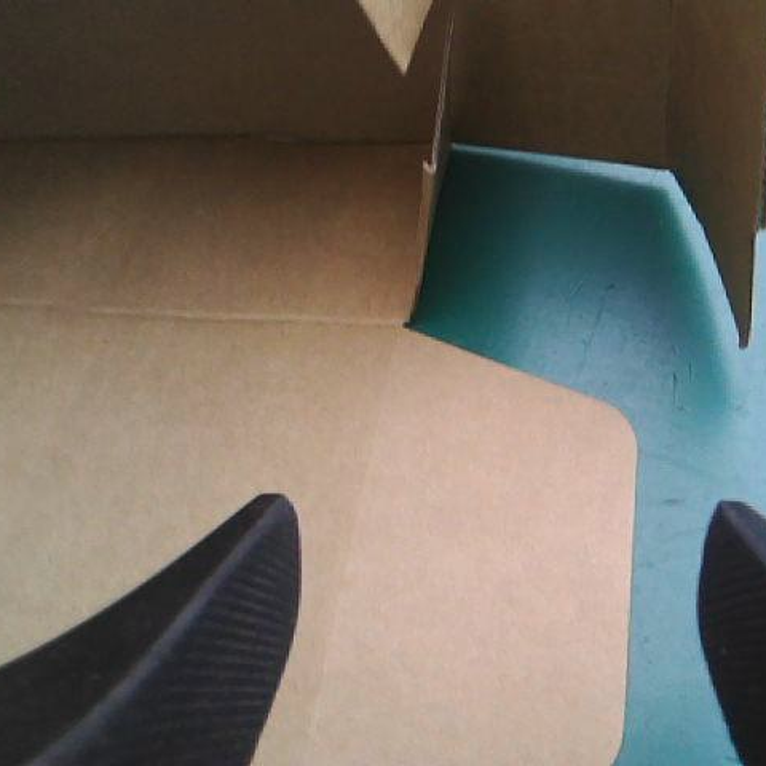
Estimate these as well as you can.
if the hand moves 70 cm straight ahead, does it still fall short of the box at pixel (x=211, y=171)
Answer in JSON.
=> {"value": false}
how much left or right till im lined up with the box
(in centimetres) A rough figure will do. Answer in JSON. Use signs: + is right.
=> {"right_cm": -13}
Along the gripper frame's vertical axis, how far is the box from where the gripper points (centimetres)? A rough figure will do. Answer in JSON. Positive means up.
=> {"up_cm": 2}
